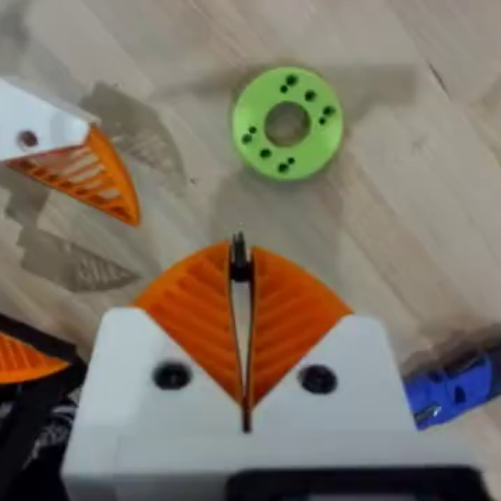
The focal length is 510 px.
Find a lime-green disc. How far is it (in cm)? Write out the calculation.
Location: (287, 84)
Endpoints: (288, 67), (288, 178)
Span in pixels = 178 - 67 = 111 px
Physical span ≈ 8.7 cm
Distance from the camera = focal length * physical span / span in pixels = 510 * 8.7 / 111 = 40.0 cm
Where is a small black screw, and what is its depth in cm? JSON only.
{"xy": [317, 380], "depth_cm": 13.3}
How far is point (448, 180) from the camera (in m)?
0.438
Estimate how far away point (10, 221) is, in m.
0.456
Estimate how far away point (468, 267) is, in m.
0.462
